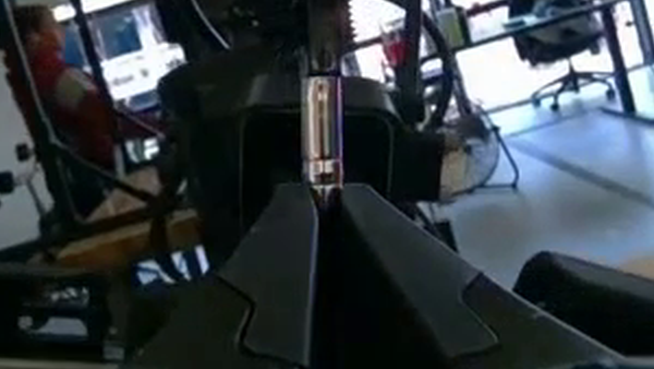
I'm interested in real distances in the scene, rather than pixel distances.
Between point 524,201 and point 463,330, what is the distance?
140.11 inches

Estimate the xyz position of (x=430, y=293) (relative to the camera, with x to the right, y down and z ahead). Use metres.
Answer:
(0.010, 0.011, 0.074)

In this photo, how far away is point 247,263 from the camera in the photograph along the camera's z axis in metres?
0.079

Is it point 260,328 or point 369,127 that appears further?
point 369,127

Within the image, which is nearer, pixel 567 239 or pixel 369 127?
pixel 369 127

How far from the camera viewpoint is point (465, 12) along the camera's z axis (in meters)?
4.441

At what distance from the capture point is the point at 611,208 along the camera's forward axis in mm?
3168

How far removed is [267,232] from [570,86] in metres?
4.872

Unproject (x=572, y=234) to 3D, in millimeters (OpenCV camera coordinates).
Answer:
(987, 194, 3014)

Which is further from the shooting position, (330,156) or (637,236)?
(637,236)

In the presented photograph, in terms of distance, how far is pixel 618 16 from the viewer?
4594mm

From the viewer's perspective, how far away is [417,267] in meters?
0.081

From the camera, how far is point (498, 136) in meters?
4.424

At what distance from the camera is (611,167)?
3632mm

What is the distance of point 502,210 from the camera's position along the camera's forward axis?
349.7cm

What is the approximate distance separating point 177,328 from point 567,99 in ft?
16.075

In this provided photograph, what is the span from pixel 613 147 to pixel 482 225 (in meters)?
1.051

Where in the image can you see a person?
[49, 88]
